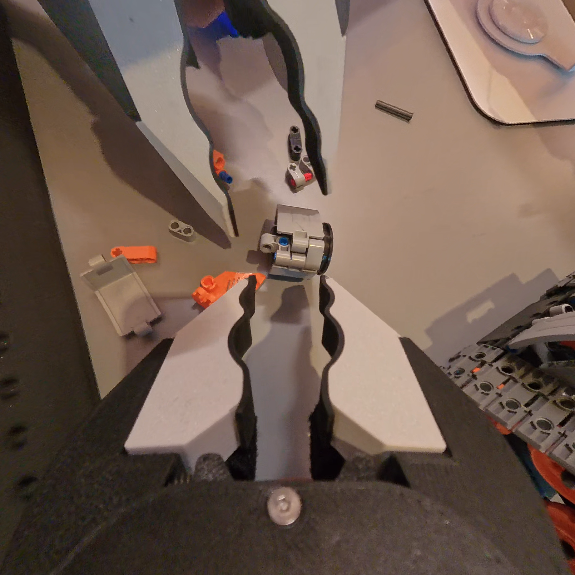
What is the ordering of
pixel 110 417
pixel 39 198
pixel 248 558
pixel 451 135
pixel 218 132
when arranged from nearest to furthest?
pixel 248 558, pixel 110 417, pixel 39 198, pixel 218 132, pixel 451 135

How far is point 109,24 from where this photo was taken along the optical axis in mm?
96

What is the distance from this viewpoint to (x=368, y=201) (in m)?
0.215

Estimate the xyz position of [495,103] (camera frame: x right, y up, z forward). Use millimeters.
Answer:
(182, 159, 265)

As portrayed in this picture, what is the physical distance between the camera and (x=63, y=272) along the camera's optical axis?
6.26 inches

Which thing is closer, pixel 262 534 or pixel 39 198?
pixel 262 534

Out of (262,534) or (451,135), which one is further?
(451,135)

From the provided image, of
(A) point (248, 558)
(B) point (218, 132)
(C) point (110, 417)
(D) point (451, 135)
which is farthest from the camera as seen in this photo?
(D) point (451, 135)

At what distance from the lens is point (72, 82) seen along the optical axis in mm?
206

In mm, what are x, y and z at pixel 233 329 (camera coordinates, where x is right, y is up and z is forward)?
(-18, -15, 96)

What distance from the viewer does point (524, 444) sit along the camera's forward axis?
6.49 inches

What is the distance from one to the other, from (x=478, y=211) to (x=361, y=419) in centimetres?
22.7

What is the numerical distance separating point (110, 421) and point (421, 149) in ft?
0.879

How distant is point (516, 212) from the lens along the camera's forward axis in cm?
23.4

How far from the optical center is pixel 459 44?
28.2cm

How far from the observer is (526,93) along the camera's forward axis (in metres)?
0.276

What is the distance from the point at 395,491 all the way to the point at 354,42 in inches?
13.01

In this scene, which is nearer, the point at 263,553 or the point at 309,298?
the point at 263,553

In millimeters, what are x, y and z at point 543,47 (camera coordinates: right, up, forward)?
(245, 228, 293)

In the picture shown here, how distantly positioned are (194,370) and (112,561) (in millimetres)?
42

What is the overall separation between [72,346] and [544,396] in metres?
0.224

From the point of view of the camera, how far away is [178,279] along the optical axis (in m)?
0.173

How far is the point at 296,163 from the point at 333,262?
0.260ft
